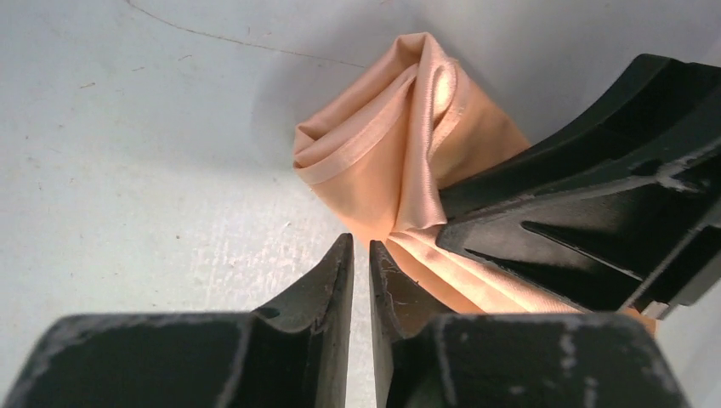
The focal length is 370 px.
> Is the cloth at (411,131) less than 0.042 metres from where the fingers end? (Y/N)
N
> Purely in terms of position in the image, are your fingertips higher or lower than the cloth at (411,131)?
lower
